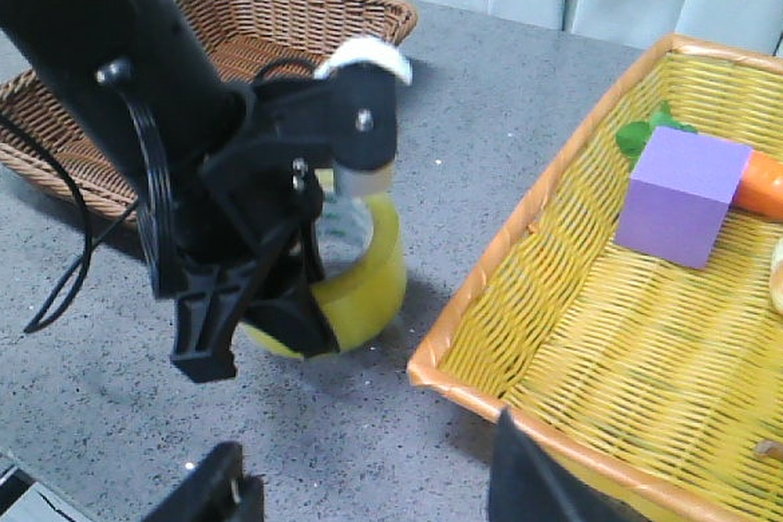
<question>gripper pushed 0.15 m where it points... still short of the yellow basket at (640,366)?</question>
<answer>yes</answer>
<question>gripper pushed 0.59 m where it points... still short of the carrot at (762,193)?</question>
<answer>no</answer>
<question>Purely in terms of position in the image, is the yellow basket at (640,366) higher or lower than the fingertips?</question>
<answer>higher</answer>
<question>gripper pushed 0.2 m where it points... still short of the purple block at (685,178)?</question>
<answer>yes</answer>
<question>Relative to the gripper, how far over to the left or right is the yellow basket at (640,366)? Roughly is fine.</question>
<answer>right 16 cm</answer>
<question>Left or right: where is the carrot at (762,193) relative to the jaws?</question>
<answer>right</answer>
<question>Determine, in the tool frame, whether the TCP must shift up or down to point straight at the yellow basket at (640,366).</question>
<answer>down</answer>
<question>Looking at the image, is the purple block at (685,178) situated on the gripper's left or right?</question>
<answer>right</answer>
